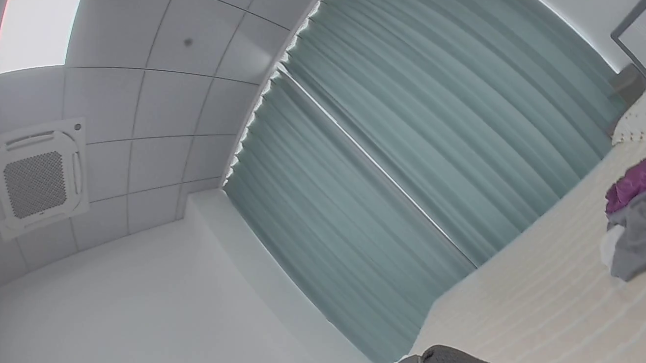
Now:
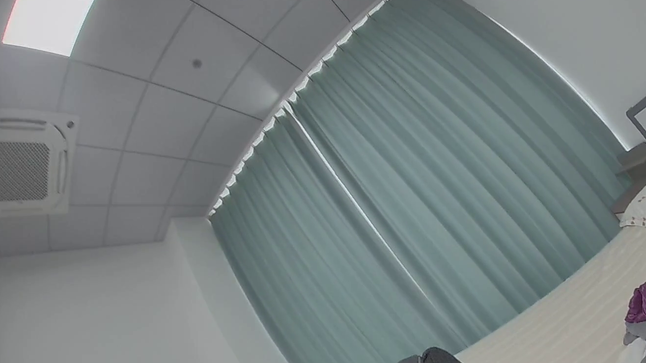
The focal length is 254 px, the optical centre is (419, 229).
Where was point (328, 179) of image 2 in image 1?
[331, 130]
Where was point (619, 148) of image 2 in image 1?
[609, 71]
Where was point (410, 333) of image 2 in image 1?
[426, 266]
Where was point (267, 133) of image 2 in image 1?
[265, 97]
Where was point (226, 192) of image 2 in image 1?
[235, 160]
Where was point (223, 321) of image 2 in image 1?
[252, 279]
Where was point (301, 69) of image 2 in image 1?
[289, 29]
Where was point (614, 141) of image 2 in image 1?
[604, 64]
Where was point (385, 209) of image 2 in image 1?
[389, 150]
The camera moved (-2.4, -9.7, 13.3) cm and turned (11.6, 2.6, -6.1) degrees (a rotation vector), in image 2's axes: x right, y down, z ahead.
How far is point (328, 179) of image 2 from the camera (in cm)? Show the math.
In image 1: (331, 130)
Lens distortion: too large to triangulate
Depth by eye ≈ 192.8 cm
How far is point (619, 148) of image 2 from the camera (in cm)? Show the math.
In image 1: (609, 71)
Lens distortion: too large to triangulate
Depth by eye ≈ 138.1 cm
